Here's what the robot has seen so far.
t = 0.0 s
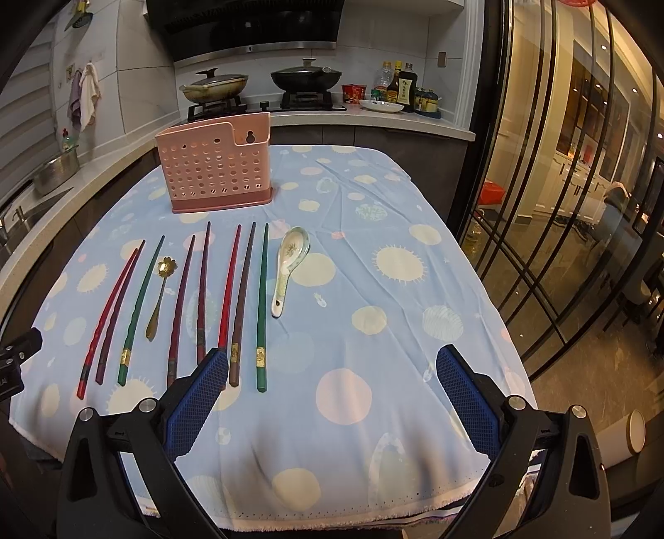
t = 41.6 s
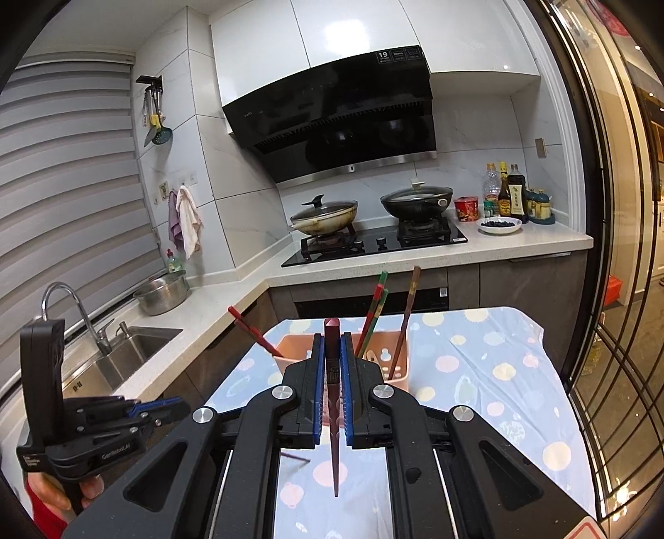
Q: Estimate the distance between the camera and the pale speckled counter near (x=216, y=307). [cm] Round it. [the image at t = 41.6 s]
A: Approx. 82 cm.
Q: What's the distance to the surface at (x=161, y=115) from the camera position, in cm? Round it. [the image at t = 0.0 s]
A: Approx. 90 cm.
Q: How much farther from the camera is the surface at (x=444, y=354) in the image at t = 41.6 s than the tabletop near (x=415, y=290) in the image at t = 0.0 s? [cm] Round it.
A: 18 cm.
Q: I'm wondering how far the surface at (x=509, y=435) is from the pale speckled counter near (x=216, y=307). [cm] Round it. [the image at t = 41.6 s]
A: Approx. 87 cm.
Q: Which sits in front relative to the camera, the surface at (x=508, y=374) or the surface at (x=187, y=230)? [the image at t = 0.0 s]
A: The surface at (x=508, y=374).
